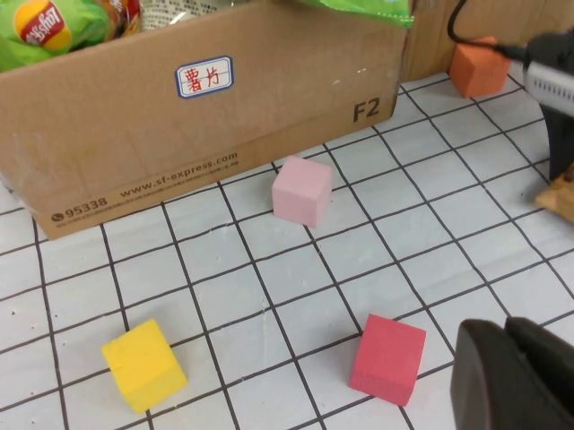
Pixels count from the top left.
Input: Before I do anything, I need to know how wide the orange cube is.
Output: 5.1 cm
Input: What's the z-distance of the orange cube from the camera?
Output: 47.4 cm
